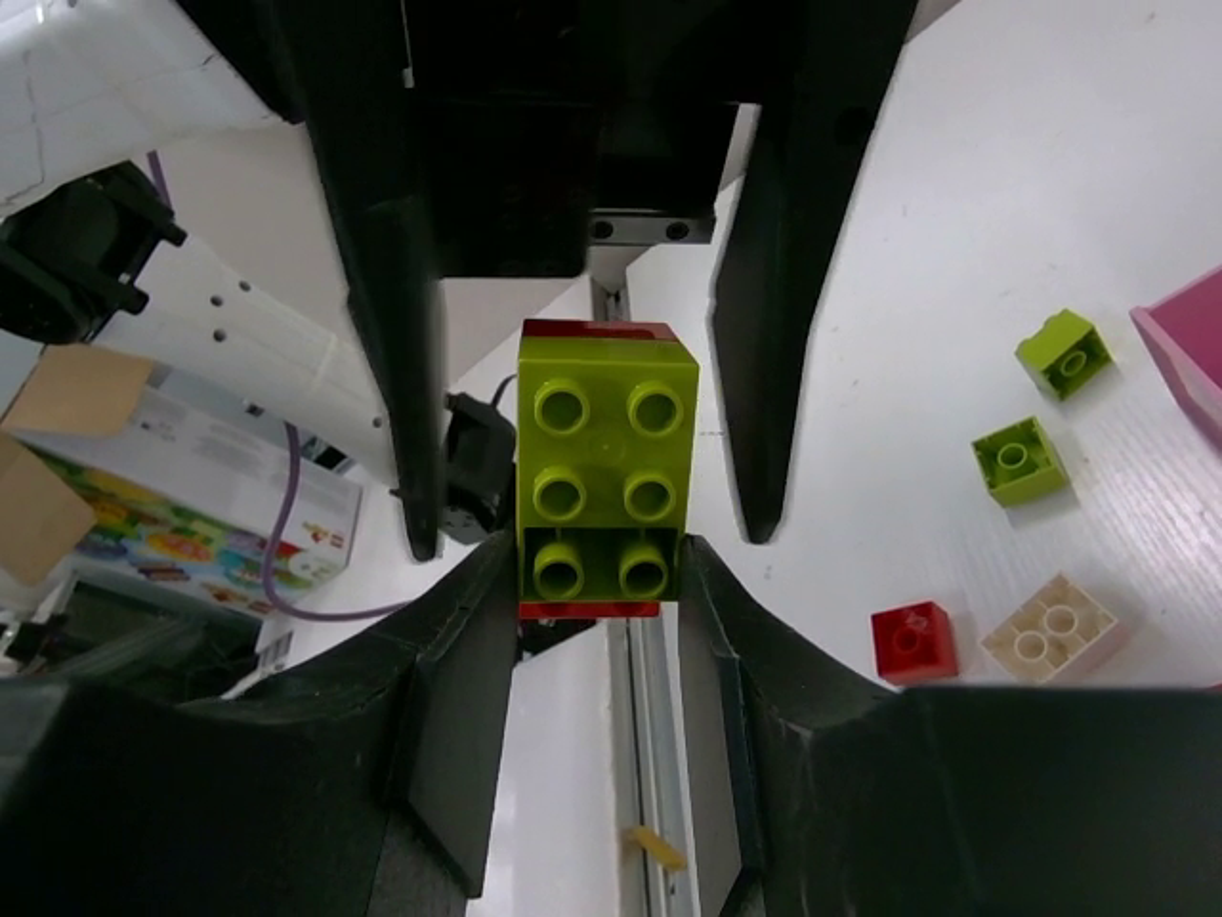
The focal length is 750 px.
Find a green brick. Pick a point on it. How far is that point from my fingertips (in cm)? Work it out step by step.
Where the fingertips would meet: pixel (598, 549), depth ~ 14.9 cm
Green brick: pixel (1062, 354), depth ~ 36.0 cm
Forward = object depth - fingertip depth = 36.0 - 14.9 = 21.1 cm
Right of the fingertips ~ 21.7 cm
Down from the fingertips ~ -6.7 cm
Distance = sqrt(forward**2 + right**2 + down**2) = sqrt(21.1**2 + 21.7**2 + (-6.7)**2) = 31.0 cm
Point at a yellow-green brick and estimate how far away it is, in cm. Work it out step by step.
Pixel: (604, 402)
Opposite edges: (608, 337), (608, 600)
Apparent size = 600 - 337 = 263 px
Real size ~ 5.0 cm
Distance = focal length * real size / apparent size = 750 * 5.0 / 263 = 14.3 cm
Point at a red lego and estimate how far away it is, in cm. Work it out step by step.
Pixel: (913, 639)
Opposite edges: (875, 650), (951, 638)
Apparent size = sqrt((951 - 875)**2 + (650 - 638)**2) = 77 px
Real size ~ 3.5 cm
Distance = focal length * real size / apparent size = 750 * 3.5 / 77 = 34.1 cm
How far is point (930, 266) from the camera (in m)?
0.476
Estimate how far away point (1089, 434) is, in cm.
35.9
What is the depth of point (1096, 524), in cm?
33.8
